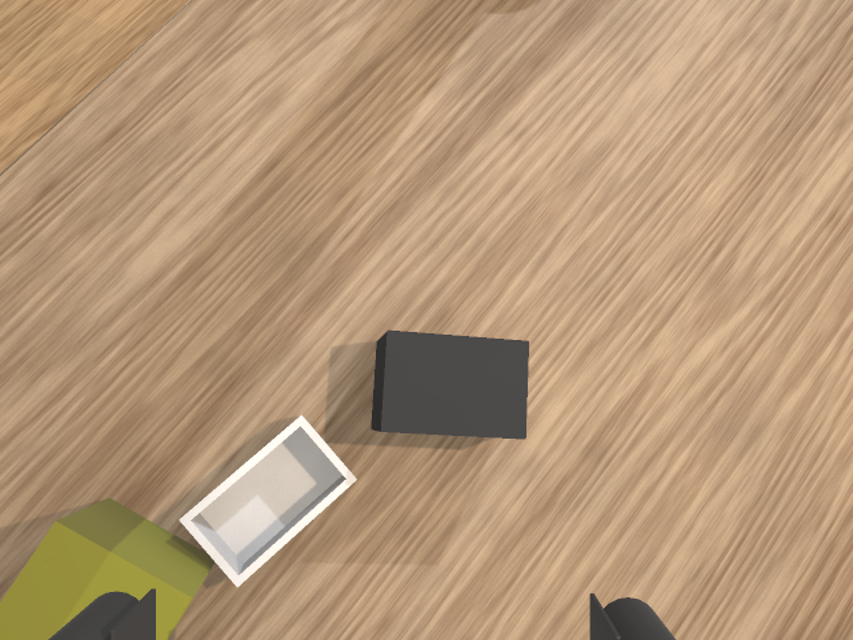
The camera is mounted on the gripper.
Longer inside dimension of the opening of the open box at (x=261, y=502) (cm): 6.1 centimetres
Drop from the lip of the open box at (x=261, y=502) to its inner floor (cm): 2.4 centimetres
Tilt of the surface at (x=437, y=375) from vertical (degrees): 90°
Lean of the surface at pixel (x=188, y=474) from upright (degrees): 90°
